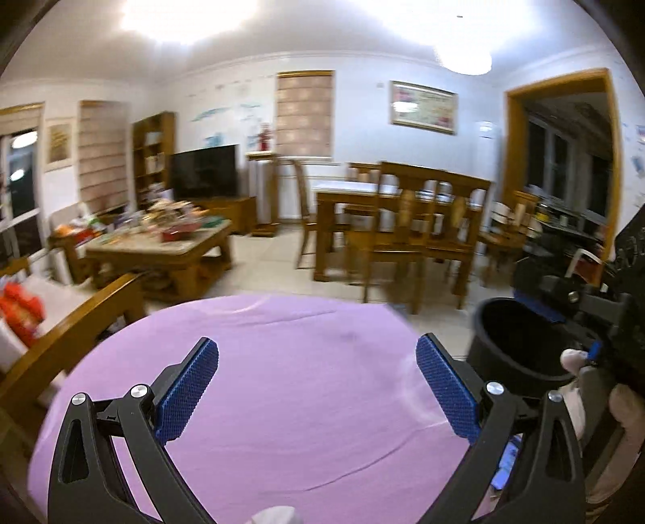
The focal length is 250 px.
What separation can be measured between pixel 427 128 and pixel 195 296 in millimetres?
3468

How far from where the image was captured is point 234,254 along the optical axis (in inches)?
104.41

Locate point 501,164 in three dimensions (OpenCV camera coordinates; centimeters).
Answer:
(265.7, -150.5, 257.9)

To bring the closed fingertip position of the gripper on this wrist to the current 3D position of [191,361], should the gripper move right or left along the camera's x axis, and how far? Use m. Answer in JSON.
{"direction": "left", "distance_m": 0.052}

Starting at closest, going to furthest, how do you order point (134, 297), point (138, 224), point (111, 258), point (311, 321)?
point (311, 321)
point (134, 297)
point (111, 258)
point (138, 224)

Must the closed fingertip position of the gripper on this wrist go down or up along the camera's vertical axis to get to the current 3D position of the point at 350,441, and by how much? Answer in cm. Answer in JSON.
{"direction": "down", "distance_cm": 14.5}

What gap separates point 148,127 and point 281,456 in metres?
4.41

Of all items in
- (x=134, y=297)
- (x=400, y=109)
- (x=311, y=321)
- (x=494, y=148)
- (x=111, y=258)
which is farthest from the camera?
(x=400, y=109)

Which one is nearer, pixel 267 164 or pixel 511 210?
pixel 511 210

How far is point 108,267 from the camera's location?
5.888ft

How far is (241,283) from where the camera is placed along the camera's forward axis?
205.2cm

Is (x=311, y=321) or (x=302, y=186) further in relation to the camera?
(x=302, y=186)

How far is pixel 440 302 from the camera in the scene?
1815 mm

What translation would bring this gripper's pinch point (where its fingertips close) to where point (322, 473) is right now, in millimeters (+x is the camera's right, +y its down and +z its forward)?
(7, 159, 48)

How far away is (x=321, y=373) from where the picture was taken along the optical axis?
30.8cm

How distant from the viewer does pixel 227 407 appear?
0.811ft

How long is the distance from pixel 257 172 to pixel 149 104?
8.794ft

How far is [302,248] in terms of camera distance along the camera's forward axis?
90.52 inches

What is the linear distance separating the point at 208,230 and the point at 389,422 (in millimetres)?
1999

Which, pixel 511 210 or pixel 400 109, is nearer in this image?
pixel 511 210

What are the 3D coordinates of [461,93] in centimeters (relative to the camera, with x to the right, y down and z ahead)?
(212.0, -255.8, 245.8)

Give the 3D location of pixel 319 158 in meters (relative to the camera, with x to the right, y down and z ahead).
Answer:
(0.054, -1.558, 3.230)

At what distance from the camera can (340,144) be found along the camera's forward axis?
10.193ft

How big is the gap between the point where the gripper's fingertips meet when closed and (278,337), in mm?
255

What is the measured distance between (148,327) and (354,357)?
1.142ft

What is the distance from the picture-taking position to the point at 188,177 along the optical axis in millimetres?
3104

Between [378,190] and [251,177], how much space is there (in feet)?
7.66
